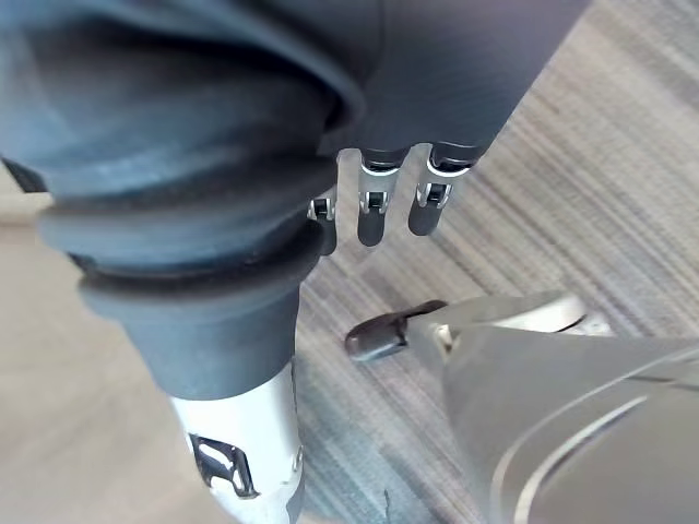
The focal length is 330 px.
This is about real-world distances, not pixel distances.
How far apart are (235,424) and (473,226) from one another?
1.832 feet

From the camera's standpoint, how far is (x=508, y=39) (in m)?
0.060

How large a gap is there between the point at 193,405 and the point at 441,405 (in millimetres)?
564

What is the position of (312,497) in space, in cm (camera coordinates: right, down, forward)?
(-5.0, 40.7, 60.7)

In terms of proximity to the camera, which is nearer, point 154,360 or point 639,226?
point 154,360

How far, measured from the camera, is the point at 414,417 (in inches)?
22.46

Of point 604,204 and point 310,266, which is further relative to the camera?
point 604,204

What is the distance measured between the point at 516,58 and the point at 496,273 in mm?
540

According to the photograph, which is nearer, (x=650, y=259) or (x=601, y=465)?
(x=601, y=465)

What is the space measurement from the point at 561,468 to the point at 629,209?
0.596 metres

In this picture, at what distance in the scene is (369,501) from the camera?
590mm

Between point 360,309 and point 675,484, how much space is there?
504 millimetres

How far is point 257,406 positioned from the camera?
2.86 inches

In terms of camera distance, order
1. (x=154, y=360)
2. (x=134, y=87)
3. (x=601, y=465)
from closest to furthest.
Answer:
(x=134, y=87) < (x=154, y=360) < (x=601, y=465)

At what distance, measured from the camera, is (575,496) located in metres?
0.100

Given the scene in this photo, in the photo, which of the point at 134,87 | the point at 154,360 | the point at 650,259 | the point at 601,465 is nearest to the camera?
the point at 134,87

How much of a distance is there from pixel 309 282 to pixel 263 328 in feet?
1.768

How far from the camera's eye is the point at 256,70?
0.041 metres

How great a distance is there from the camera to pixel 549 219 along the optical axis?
54.3 cm

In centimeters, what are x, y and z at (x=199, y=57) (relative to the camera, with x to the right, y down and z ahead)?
(-1.7, -2.6, 4.0)

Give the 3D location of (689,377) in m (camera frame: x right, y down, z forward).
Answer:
(0.116, 0.034, 0.107)

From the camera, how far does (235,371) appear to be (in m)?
0.066

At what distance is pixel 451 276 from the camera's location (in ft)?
1.835
